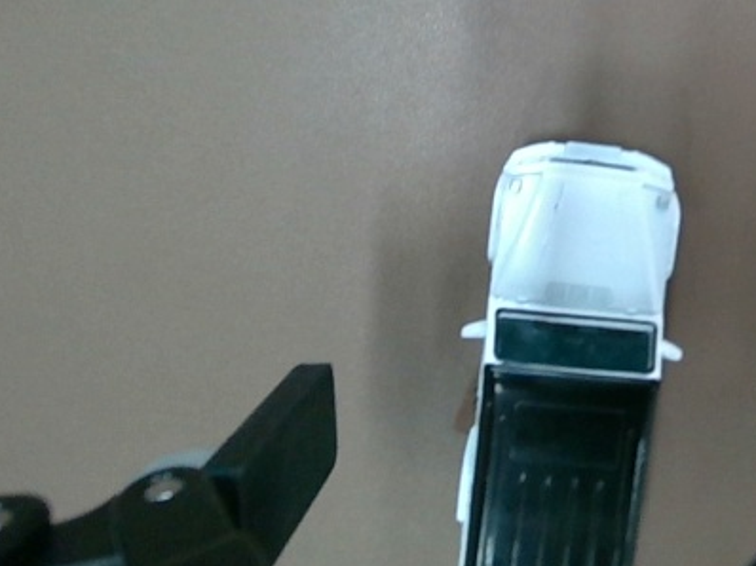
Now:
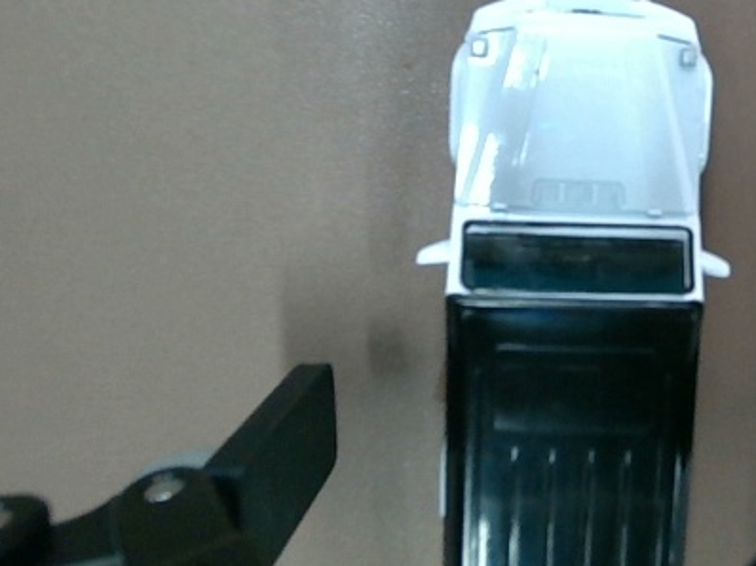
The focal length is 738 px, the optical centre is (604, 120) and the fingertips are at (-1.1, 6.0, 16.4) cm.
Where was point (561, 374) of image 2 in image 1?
[558, 424]
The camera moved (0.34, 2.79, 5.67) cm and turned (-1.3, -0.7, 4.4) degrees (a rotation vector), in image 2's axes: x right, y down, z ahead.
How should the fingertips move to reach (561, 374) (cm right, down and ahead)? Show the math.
In image 1: (558, 424)
Lens distortion: small
Corrected for the turn = (558, 424) rotated by (1.3, 0.7, -4.4) degrees = (590, 407)
Disparity in y = 407 − 374 = 33 px
Pixels from centre = 407 − 120 = 287 px
Depth = (focal length × move down − pixels from centre × move ahead) ÷ disparity = (738 × 2.79 − 287 × 5.67) ÷ 33 = (2059.02 − 1627.29) ÷ 33 = 431.73 ÷ 33 = 13.1 cm
Right of the camera = (x − centre x) × depth ÷ focal length = (561 − 604) × 13.1 ÷ 738 = -0.8 cm
Down from the camera = (y − centre y) × depth ÷ focal length = (374 − 120) × 13.1 ÷ 738 = 4.5 cm
Offset = (right, down, depth) − fingertips = (-0.8, 4.5, 13.1) − (-1.1, 6.0, 16.4) = (0.3, -1.5, -3.3) cm
Between the fingers? no
